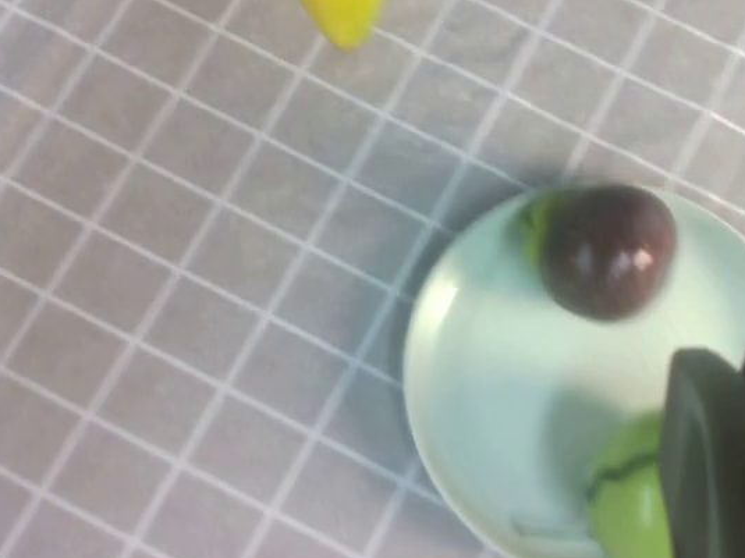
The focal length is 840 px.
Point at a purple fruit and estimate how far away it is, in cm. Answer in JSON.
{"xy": [609, 244], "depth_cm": 37.3}
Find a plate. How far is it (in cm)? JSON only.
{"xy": [520, 386], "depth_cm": 41.0}
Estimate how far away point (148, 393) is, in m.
0.40
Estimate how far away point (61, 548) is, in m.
0.39
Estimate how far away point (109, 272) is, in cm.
41.9
